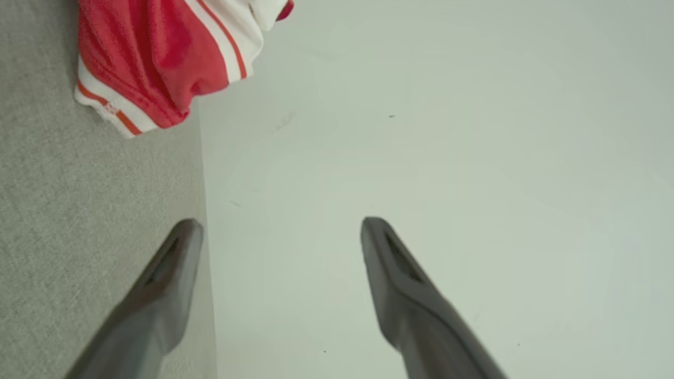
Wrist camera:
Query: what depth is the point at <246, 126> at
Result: 0.615 metres
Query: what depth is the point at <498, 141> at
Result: 0.664 metres
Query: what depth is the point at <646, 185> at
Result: 0.730 metres
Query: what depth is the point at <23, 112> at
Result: 0.124 metres
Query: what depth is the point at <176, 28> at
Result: 0.153 metres
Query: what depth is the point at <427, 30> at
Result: 0.573 metres
